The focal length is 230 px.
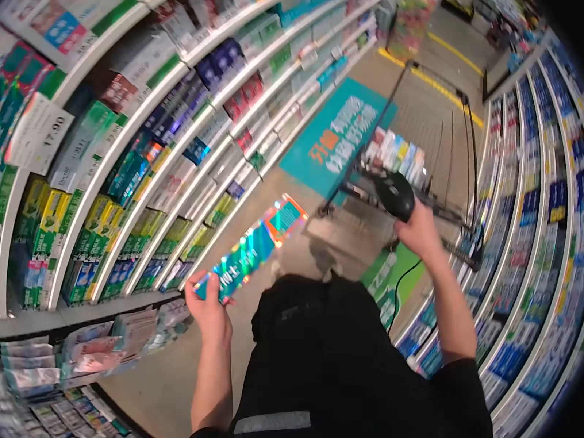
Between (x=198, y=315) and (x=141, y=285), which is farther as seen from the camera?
(x=141, y=285)

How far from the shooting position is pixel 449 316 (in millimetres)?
289

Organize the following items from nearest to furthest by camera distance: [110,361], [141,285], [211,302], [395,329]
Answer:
[211,302] < [110,361] < [141,285] < [395,329]

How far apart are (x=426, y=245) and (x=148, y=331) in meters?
1.127

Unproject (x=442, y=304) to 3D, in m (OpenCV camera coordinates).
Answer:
(0.263, 0.142, 0.301)

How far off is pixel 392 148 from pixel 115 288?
1.398m

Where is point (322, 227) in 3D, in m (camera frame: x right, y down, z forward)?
(0.199, 0.055, 1.441)

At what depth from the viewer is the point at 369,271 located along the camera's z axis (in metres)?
1.388

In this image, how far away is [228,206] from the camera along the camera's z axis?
127.5cm

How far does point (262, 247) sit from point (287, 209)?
7.7cm

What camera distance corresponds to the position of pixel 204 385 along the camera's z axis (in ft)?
0.942

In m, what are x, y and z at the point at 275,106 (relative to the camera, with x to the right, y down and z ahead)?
(-0.072, -0.585, 1.070)

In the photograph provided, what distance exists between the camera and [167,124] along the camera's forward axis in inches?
21.87

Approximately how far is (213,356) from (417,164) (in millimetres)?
1082

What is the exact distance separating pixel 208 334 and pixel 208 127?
698mm

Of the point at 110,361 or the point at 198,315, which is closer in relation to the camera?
the point at 198,315

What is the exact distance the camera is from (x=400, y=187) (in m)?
0.364

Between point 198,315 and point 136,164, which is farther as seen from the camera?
point 136,164

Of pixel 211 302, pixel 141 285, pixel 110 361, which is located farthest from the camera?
pixel 141 285

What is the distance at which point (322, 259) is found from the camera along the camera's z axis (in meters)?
1.413

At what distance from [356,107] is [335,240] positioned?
1.053 meters

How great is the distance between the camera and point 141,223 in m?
0.697

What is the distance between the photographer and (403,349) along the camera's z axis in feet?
3.488
